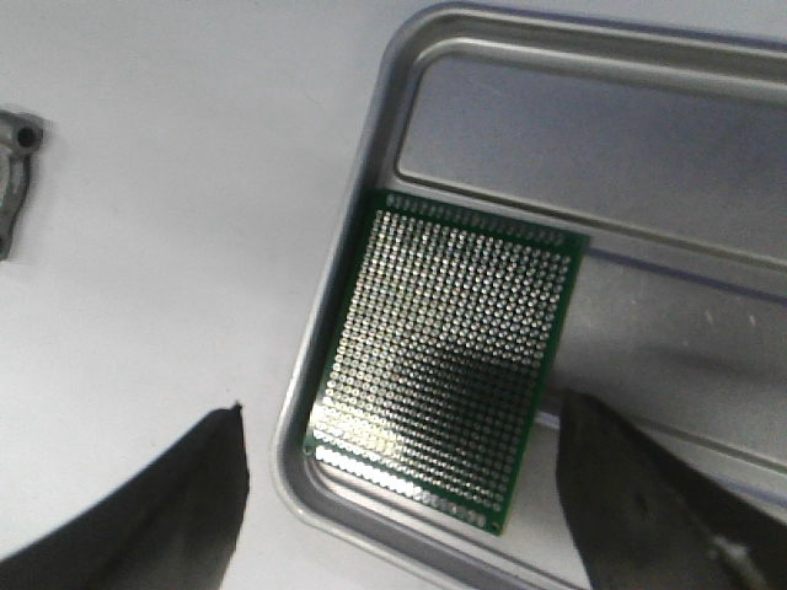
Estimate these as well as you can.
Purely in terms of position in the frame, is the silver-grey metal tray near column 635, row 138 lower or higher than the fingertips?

Higher.

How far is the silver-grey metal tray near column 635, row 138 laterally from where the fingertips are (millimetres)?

Right by 60 mm.

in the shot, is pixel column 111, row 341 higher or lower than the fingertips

Higher.

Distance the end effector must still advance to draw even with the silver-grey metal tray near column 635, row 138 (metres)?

0.062 m.

